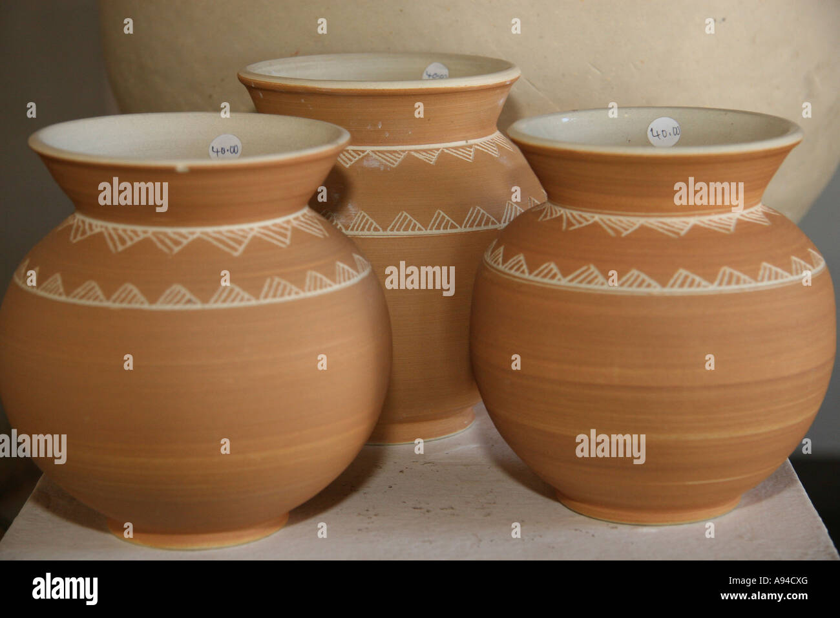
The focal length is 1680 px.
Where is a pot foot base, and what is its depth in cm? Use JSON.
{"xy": [647, 514], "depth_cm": 95.0}
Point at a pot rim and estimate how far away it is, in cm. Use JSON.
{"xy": [185, 122], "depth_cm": 97.6}
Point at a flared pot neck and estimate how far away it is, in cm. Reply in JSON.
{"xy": [188, 165], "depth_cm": 84.3}
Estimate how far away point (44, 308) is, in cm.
87.5
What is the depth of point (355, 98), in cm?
101.3
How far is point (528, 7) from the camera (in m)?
1.187
